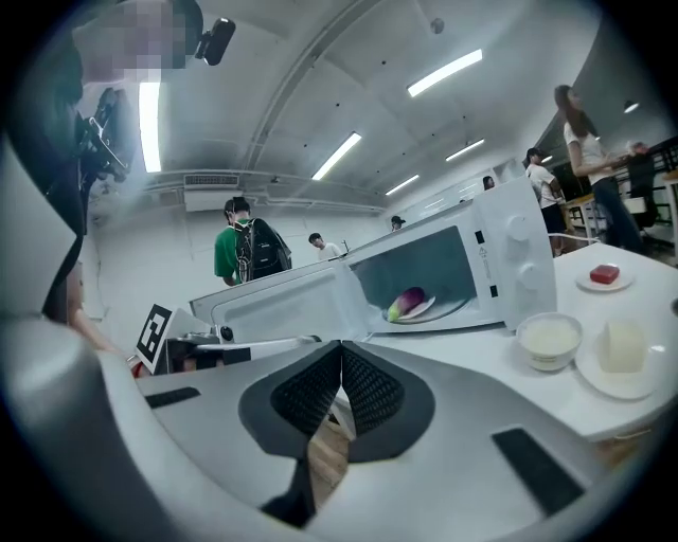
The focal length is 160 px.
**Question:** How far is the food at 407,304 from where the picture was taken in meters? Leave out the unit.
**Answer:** 0.36

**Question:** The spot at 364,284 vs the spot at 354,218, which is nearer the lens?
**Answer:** spot at 364,284

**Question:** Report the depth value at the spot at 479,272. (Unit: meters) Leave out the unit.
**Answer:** 0.24

